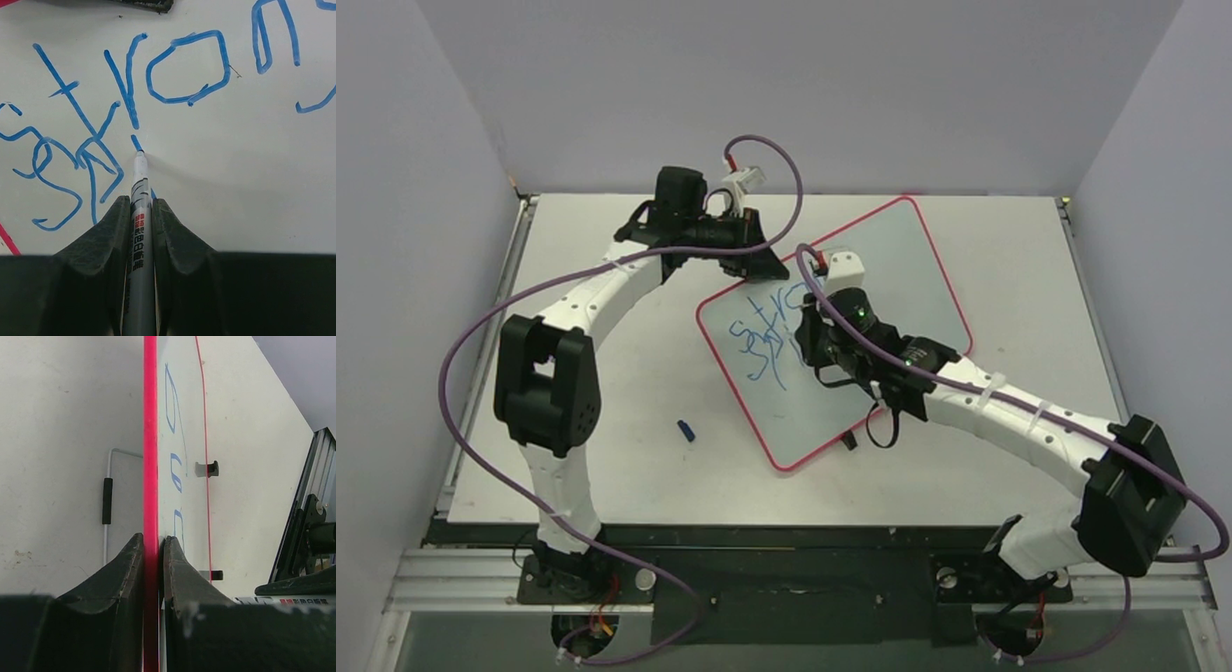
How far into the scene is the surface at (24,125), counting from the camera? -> 17.0 cm
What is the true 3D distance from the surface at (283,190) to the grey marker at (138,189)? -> 9.8 cm
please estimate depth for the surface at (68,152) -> 17.9 cm
